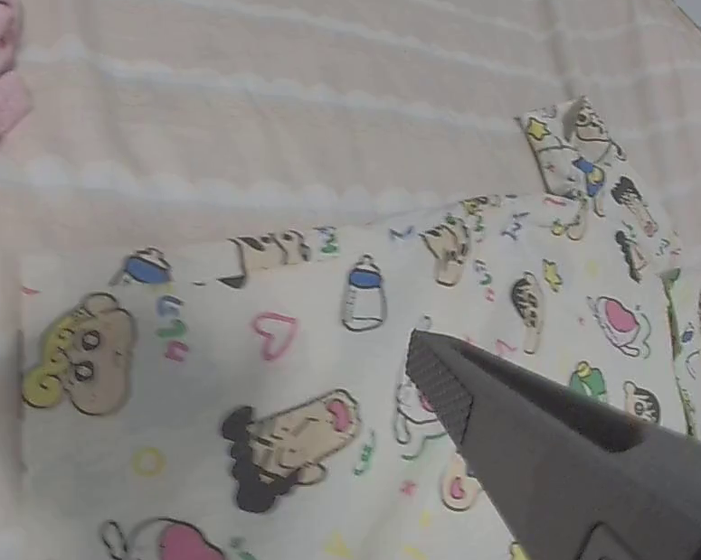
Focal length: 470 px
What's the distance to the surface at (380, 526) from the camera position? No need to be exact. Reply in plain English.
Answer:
From where the picture was taken, the surface at (380, 526) is about 21 cm away.
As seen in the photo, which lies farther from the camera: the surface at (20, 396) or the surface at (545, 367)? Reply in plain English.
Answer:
Comparing how far the surface at (20, 396) and the surface at (545, 367) are from the camera, the farther is the surface at (545, 367).
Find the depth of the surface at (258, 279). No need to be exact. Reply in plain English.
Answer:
Seen from the camera, the surface at (258, 279) lies at a depth of 22 cm.
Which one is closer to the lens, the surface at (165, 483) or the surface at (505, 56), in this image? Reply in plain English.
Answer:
Between the surface at (165, 483) and the surface at (505, 56), the one that comes first in depth is the surface at (165, 483).
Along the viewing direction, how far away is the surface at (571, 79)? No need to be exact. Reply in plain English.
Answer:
The surface at (571, 79) sits 51 cm from the camera.
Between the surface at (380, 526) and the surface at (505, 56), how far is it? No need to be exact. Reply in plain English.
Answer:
The direct distance between the surface at (505, 56) and the surface at (380, 526) works out to 44 cm.
